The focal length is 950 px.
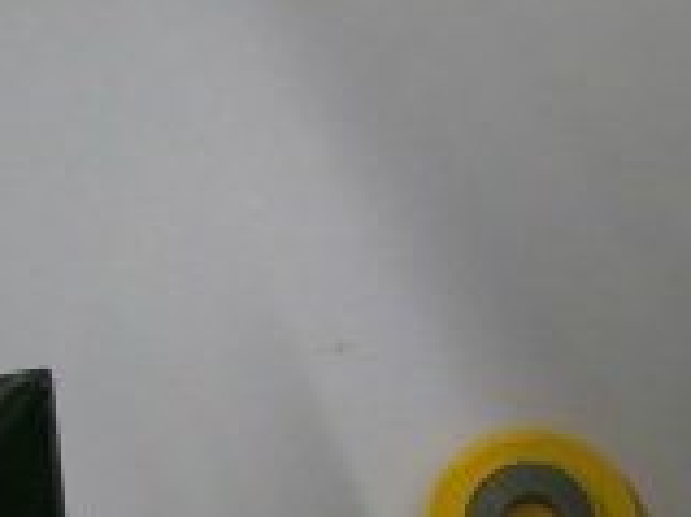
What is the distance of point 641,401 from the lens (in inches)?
5.51

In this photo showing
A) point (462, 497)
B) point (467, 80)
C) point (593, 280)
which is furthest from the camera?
point (467, 80)

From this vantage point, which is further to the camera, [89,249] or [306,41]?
[306,41]

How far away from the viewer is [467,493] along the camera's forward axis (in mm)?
131

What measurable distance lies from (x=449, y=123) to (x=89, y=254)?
0.068 metres

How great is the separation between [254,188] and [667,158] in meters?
0.073

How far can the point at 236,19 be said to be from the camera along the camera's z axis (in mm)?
195

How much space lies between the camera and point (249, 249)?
165mm

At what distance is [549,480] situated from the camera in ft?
0.424

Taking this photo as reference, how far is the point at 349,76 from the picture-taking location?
0.183 meters

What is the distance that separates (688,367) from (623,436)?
1.6 cm

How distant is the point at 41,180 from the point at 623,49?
111mm

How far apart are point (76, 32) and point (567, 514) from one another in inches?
5.39

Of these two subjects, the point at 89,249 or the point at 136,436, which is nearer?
the point at 136,436

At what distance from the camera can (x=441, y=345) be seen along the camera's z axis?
150 millimetres

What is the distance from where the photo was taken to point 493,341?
149 mm

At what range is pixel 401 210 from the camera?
16.5 cm

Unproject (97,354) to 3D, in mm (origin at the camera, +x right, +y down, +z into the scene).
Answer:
(-40, 16, 157)

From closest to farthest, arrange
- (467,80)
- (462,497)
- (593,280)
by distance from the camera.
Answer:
(462,497) → (593,280) → (467,80)

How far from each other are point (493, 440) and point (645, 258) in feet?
0.141

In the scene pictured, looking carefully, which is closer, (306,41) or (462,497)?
(462,497)

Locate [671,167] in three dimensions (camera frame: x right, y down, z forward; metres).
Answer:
(0.057, -0.016, 0.163)

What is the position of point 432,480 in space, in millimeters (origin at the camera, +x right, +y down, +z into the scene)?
(13, 33, 138)
